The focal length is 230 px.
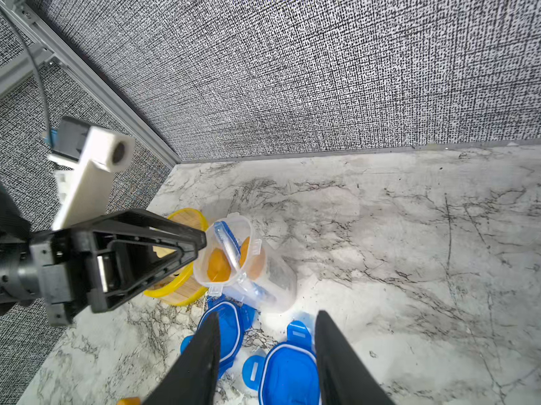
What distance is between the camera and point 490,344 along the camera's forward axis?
223mm

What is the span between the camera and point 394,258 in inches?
11.97

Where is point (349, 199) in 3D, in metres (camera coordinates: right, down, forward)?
(0.134, -0.005, 0.387)

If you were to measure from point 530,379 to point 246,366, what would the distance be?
281 millimetres

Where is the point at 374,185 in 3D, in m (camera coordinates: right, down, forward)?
(0.172, -0.027, 0.377)

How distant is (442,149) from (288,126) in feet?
0.86

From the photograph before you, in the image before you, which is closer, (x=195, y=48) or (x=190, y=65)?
(x=195, y=48)

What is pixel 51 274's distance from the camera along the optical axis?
0.15 metres

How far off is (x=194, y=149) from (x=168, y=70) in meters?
0.24

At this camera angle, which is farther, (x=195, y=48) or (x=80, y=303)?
(x=195, y=48)

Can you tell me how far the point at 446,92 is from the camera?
0.951 feet

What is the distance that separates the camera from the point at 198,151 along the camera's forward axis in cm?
68.9

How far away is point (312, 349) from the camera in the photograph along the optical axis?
28.5cm

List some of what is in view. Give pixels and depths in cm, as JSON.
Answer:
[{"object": "blue lid", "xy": [289, 372], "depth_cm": 28.6}]

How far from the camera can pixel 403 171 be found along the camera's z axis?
14.28 inches

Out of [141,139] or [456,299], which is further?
[141,139]

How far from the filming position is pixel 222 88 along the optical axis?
18.16 inches

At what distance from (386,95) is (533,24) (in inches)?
5.53
